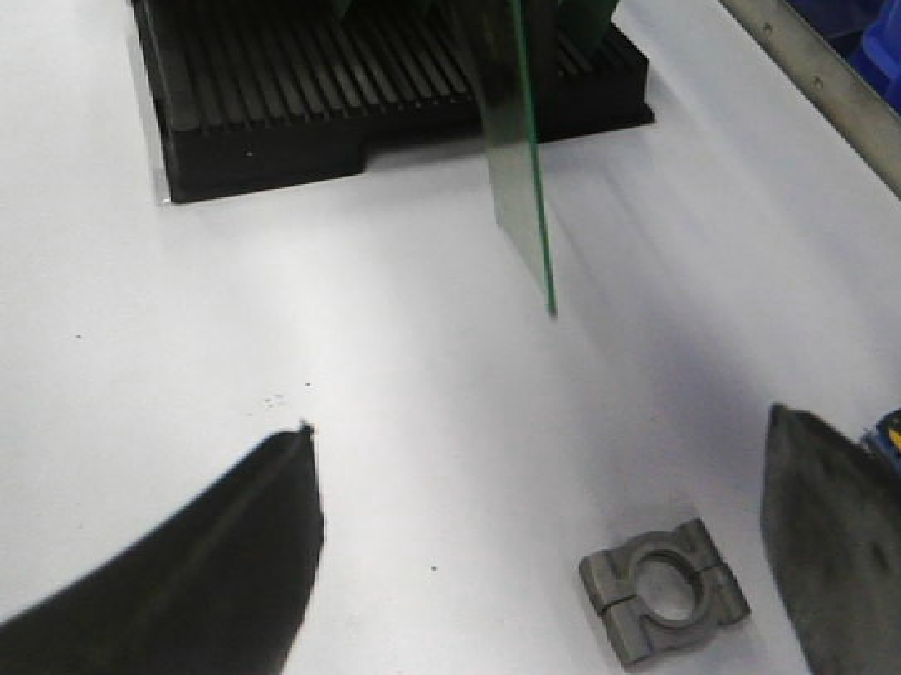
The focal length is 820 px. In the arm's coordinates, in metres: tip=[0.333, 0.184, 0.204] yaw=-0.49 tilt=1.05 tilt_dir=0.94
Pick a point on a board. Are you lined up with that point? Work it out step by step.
Board: pixel (521, 161)
Where the gripper would land, going straight down: below the image
Offset right in the image ≈ 0.002 m
Offset up in the image ≈ 0.088 m
Image right, in the arm's axes = (cos(yaw), sin(yaw)) = (cos(-0.49), sin(-0.49)) = (0.882, -0.471)
Image up, in the arm's axes = (-sin(yaw), cos(yaw)) = (0.471, 0.882)
Move = offset right · image right + offset up · image up = 0.002 · (0.882, -0.471) + 0.088 · (0.471, 0.882) = (0.043, 0.077) m
Goal = tip + move = (0.333, 0.184) + (0.043, 0.077) = (0.376, 0.261) m
Distance to move = √(0.043² + 0.077²) = 0.088 m
Lined up (within 0.02 m)? 0.088 ≥ 0.02, so no
